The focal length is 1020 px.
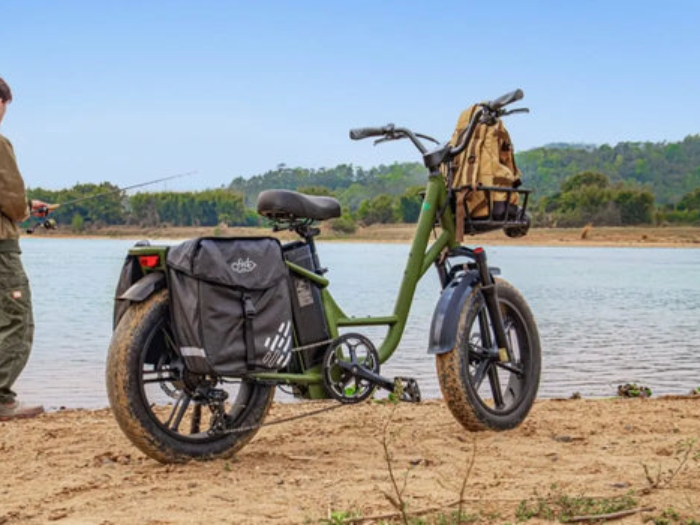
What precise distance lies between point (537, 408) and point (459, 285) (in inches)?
63.6

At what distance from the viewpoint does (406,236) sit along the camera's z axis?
72548mm

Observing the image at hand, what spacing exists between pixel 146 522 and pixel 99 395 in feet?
15.4

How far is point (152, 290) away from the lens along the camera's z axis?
4703 mm

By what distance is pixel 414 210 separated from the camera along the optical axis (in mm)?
63793

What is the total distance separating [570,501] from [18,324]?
384 cm

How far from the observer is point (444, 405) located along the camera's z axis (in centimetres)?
714

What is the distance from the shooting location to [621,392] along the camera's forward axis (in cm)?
808

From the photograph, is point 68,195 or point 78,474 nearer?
point 78,474

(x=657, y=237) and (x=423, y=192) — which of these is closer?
(x=423, y=192)

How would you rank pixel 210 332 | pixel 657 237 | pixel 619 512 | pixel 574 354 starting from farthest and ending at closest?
pixel 657 237 → pixel 574 354 → pixel 210 332 → pixel 619 512

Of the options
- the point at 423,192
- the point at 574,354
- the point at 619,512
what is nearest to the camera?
the point at 619,512

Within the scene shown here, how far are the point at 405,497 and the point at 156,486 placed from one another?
1.09m

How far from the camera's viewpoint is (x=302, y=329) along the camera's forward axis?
5155mm

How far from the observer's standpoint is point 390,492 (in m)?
4.25

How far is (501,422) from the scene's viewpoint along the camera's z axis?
233 inches

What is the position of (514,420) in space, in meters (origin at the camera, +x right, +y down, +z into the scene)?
(0.97, 0.93, 6.03)

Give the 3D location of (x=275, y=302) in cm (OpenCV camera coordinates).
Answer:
(-36, 19, 495)

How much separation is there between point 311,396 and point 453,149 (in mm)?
1703

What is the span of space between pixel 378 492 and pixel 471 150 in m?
2.37

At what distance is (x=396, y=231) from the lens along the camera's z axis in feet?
243

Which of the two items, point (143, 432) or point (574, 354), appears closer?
point (143, 432)

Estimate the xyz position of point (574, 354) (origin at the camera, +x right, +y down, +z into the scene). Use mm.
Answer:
(2537, 1041, 11614)
